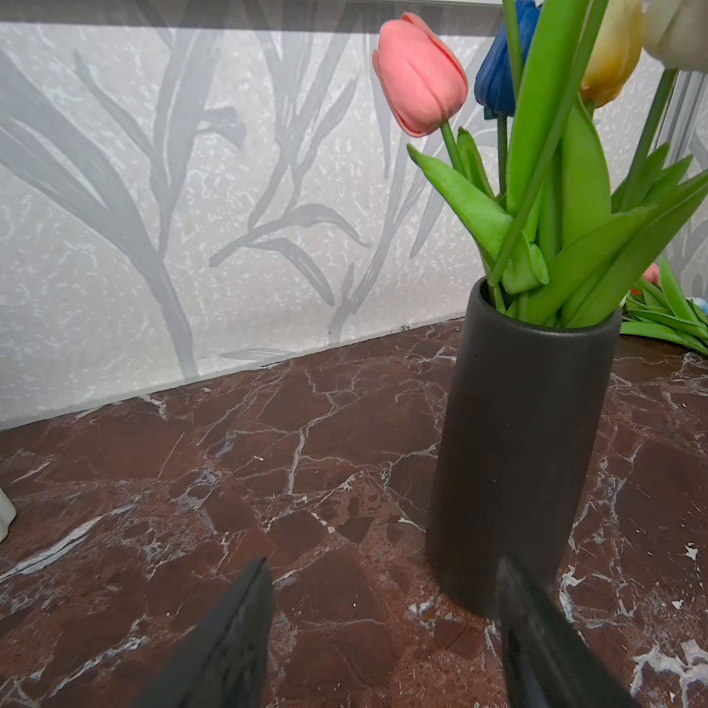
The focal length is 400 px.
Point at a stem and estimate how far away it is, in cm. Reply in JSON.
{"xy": [580, 62], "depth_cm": 13.8}
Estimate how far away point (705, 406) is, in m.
0.456
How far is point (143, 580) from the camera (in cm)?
30.6
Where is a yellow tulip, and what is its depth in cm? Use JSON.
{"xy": [615, 57], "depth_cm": 14.8}
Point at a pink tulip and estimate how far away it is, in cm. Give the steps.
Pixel: (418, 67)
Endpoints: (383, 90), (454, 55)
Span in the image = sqrt((454 - 383)^2 + (90 - 55)^2) = 79 px
Real span ≈ 3.0 cm
Distance from the camera = focal length * real span / span in the image = 400 * 3.0 / 79 = 15.2 cm
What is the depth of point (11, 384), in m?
0.465
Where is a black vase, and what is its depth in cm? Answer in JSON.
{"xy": [533, 374], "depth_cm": 18.4}
